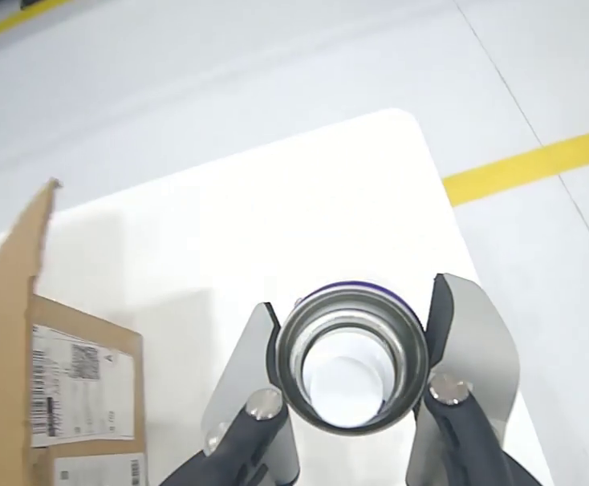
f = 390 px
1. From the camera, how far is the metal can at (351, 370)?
9.3 cm
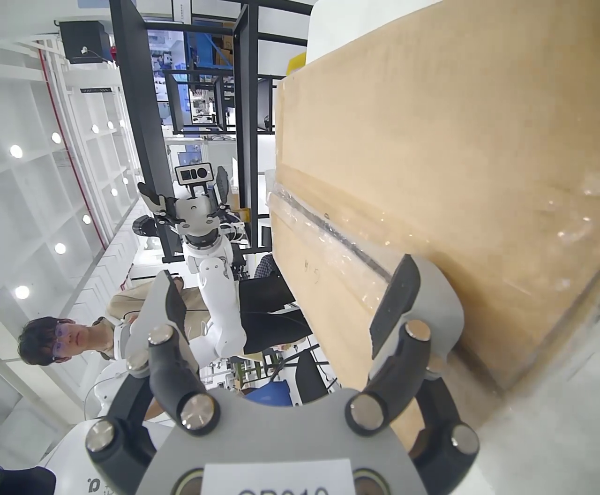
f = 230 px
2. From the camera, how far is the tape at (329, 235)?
18.0 cm
